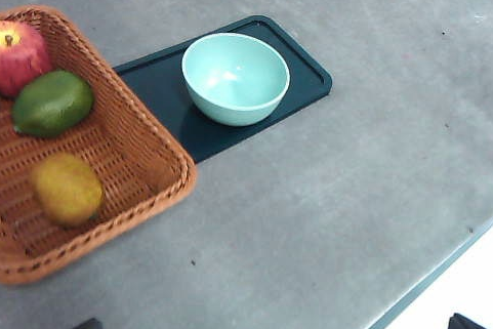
> What is the true 3D distance from the green fruit at (53, 103) to the wicker basket at (148, 165), in millimetres?
Around 104 millimetres
> If you measured the green fruit at (53, 103) with a tape, what would you get along its longest side, in millimetres?
Around 80 millimetres
> From where this photo was taken, how far away is the wicker basket at (148, 165), in millimetres?
Around 466 millimetres
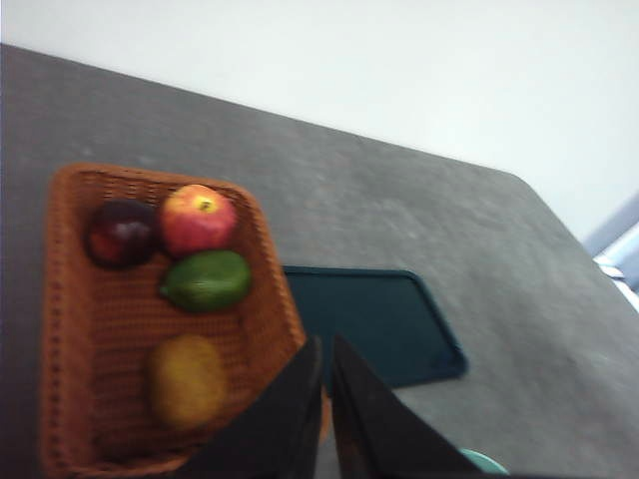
> From where this photo was taken, how far away is the golden fruit at (187, 381), in millimetres?
Around 327 millimetres
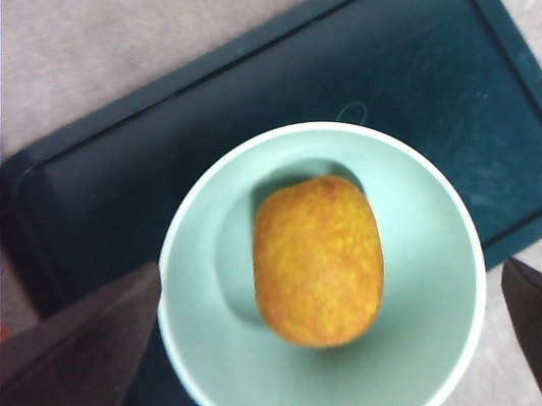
> From where this photo was taken, how far away is the golden fruit at (317, 258), in millimetres?
Around 188 millimetres
